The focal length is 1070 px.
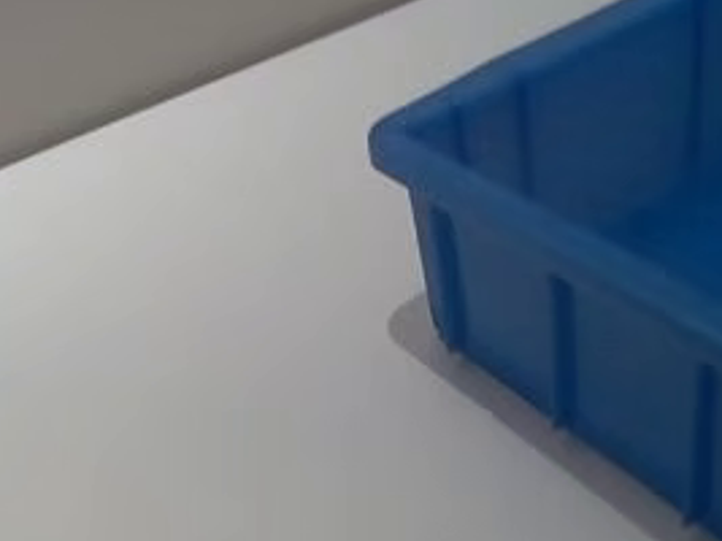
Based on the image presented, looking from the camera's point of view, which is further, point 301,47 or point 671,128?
point 301,47

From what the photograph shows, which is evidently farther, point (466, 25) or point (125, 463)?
point (466, 25)

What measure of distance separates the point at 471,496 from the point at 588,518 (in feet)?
0.098

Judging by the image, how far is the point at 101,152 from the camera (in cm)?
45.2

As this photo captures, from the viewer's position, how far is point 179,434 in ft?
1.005

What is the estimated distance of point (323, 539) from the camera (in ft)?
0.879

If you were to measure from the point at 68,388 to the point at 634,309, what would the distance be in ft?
0.615

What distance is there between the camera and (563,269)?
23.2 cm

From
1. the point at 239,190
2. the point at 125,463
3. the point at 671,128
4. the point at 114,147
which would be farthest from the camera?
the point at 114,147

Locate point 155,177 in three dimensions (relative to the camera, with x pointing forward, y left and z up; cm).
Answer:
(42.9, 8.3, 3.7)

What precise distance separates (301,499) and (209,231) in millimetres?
141

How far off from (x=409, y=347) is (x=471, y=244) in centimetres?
5.7

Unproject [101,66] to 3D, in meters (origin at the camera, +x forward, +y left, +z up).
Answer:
(0.475, 0.115, 0.090)

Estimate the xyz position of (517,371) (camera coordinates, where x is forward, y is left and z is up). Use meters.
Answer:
(0.292, -0.043, -0.028)

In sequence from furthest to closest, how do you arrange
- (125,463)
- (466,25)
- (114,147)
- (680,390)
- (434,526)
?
(466,25) → (114,147) → (125,463) → (434,526) → (680,390)

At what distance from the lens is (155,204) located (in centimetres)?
41.4

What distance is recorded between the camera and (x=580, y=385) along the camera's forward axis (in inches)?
10.48

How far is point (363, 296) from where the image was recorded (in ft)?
1.140

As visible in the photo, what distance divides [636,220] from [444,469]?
0.117 m

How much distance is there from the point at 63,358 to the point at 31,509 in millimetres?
65

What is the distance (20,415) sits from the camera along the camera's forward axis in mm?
322

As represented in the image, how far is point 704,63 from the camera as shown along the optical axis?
0.346 metres

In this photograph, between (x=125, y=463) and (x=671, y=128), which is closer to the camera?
(x=125, y=463)
